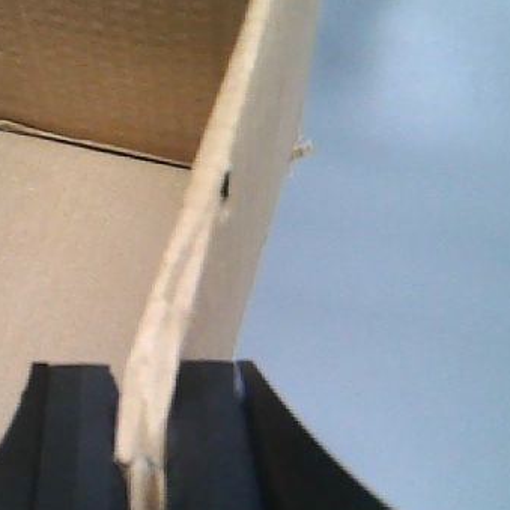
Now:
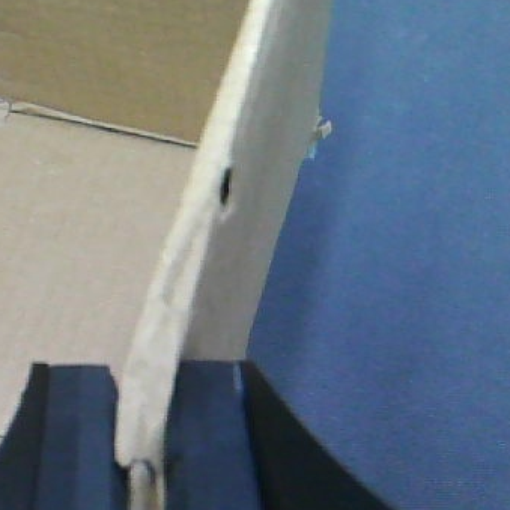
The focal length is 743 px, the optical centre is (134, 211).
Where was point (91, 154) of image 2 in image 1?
[69, 166]
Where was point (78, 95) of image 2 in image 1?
[57, 107]
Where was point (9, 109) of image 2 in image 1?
out of view
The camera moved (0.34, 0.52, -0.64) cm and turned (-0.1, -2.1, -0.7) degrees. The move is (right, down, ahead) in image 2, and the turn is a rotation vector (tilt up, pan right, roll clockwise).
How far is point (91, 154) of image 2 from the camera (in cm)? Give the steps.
Same point in image 1: (69, 166)
Lens distortion: small
Without the rotation = (69, 166) rotated by (0.1, 2.1, 0.7) degrees = (97, 164)
Shift in y = 164 − 154 = 10 px
Pixels from centre = 164 − 211 = -47 px
Depth = (focal length × move down − pixels from centre × move ahead) ÷ shift = (743 × 0.52 − (-47) × (-0.64)) ÷ 10 = (386.36 − 30.08) ÷ 10 = 356.28 ÷ 10 = 35.6 cm
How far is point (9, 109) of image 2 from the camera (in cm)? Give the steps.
Same point in image 1: out of view, so can't triangulate
Depth by eye ≈ 36.3 cm
